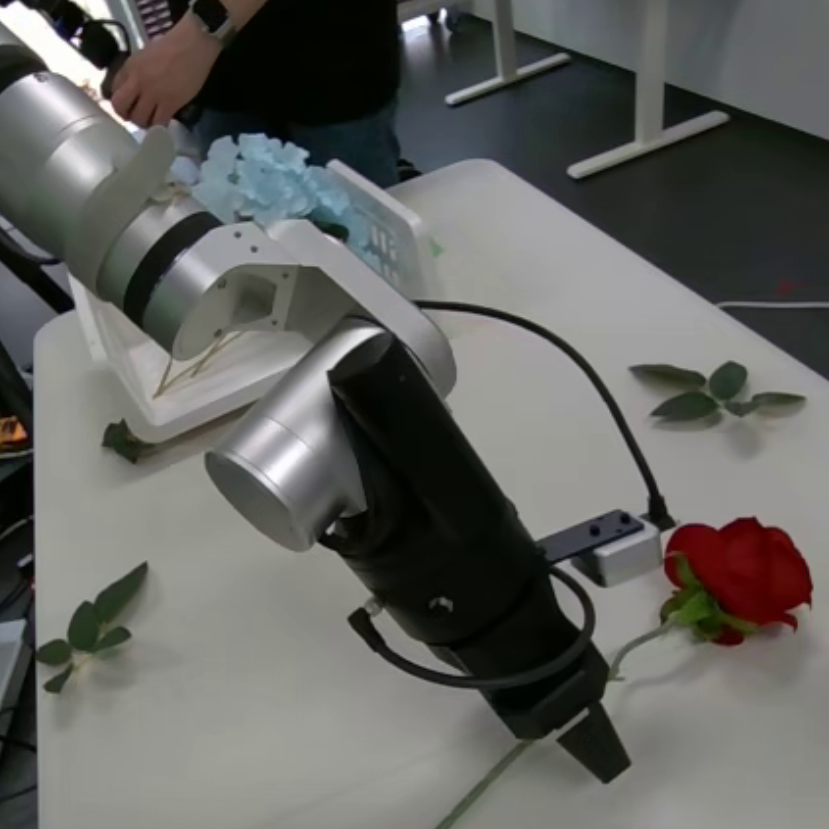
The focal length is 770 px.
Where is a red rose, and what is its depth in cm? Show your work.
Location: (751, 573)
Edges: (725, 528), (754, 628)
Span in pixels = sqrt((754 - 725)^2 + (628 - 528)^2) = 104 px
Physical span: about 6.6 cm
Distance = focal length * physical span / span in pixels = 770 * 6.6 / 104 = 48.9 cm
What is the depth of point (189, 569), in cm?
69.2
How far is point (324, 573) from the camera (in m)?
0.649
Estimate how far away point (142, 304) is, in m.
0.373
